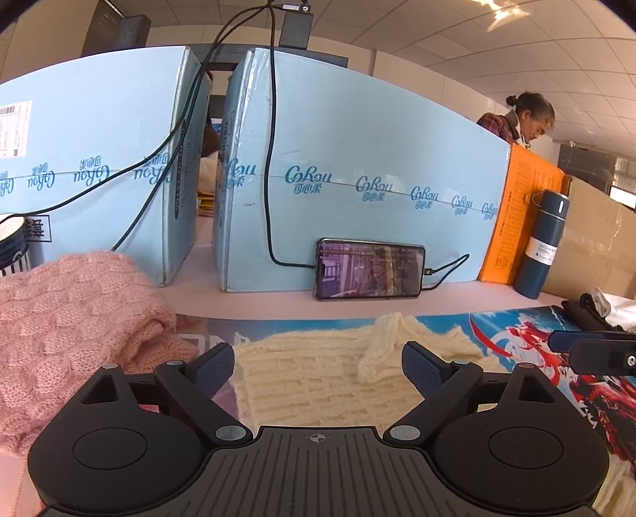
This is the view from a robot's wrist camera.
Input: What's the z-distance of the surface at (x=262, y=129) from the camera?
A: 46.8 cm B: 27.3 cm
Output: B
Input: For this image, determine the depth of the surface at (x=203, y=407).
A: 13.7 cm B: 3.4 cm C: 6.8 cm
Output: C
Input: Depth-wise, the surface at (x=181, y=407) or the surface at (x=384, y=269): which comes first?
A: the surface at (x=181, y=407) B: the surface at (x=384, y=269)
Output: A
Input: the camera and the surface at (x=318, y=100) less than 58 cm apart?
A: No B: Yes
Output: B
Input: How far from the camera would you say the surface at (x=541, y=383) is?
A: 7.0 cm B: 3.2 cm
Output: A
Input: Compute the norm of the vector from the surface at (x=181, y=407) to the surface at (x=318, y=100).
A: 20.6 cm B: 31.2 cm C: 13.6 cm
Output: B
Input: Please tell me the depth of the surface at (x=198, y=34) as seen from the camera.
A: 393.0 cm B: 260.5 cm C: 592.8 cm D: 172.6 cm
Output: B
